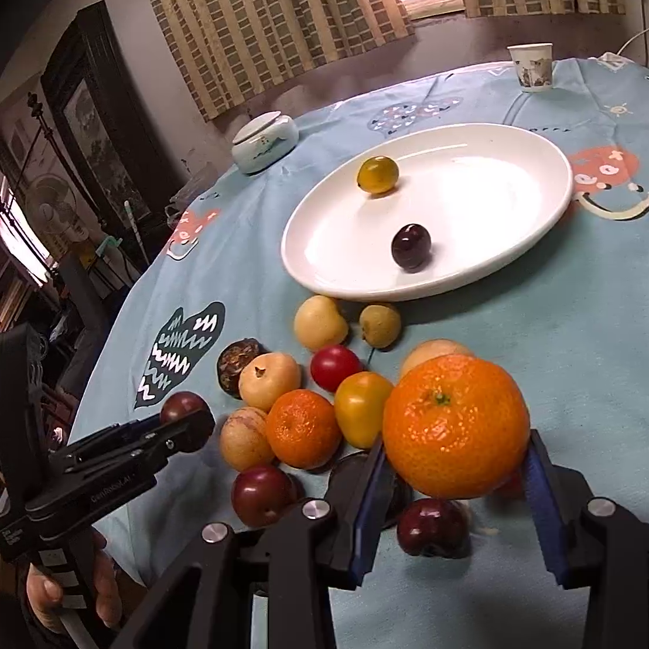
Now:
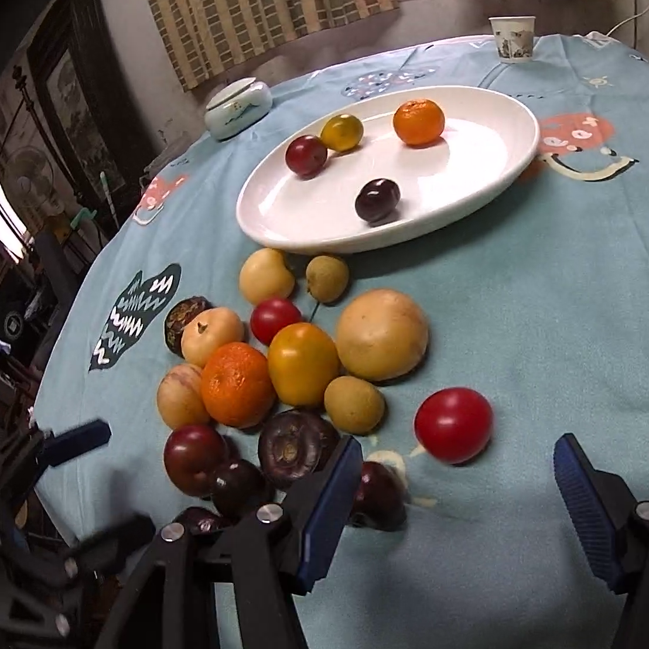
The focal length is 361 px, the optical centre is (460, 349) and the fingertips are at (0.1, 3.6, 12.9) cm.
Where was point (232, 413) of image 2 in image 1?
[303, 457]
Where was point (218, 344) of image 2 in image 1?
[279, 389]
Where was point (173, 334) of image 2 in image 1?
[227, 376]
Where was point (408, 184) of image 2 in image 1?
[448, 229]
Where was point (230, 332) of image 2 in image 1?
[288, 376]
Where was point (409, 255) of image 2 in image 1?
[457, 302]
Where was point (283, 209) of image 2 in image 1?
[329, 254]
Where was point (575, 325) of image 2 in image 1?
[614, 367]
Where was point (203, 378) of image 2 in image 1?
[268, 422]
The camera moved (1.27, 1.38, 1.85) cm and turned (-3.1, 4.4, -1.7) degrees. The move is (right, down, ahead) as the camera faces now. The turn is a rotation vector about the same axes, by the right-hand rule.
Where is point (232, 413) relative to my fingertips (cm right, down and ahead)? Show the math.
Same point in image 1: (303, 457)
Lens distortion: too large to triangulate
Depth ≈ 15.5 cm
Right of the camera ≈ -11.6 cm
Down from the camera ≈ 3.2 cm
Offset = (right, down, depth) - fingertips = (-11.6, 3.2, 15.5) - (0.1, 3.6, 12.9) = (-11.7, -0.4, 2.6) cm
Would closing now pinch that exact spot? no
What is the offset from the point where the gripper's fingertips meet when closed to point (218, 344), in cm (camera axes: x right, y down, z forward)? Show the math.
Same point in image 1: (279, 389)
Lens distortion: too large to triangulate
Depth ≈ 17.8 cm
Right of the camera ≈ -14.3 cm
Down from the camera ≈ -0.3 cm
Offset = (right, down, depth) - fingertips = (-14.3, -0.3, 17.8) - (0.1, 3.6, 12.9) = (-14.4, -3.9, 4.9) cm
Would closing now pinch that exact spot? no
